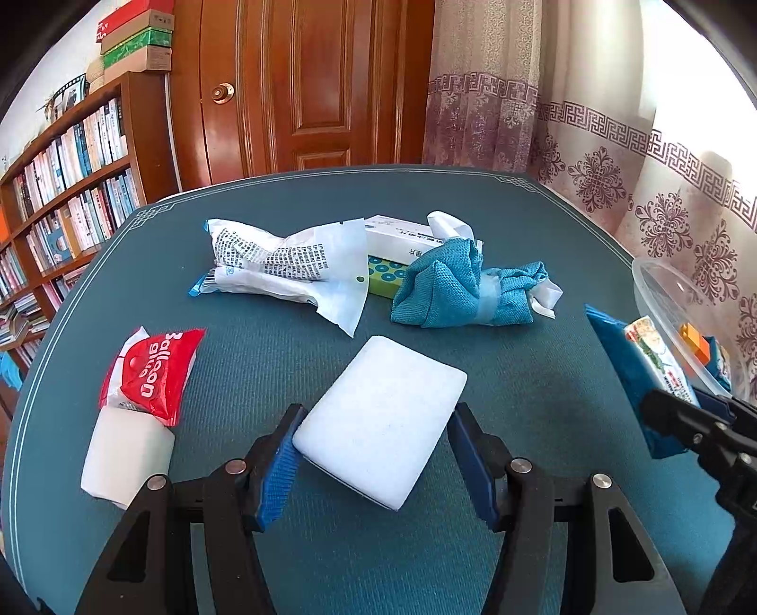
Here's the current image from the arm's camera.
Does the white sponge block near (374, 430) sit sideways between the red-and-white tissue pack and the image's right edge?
Yes.
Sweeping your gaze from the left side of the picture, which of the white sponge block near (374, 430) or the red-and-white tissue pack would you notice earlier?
The red-and-white tissue pack.
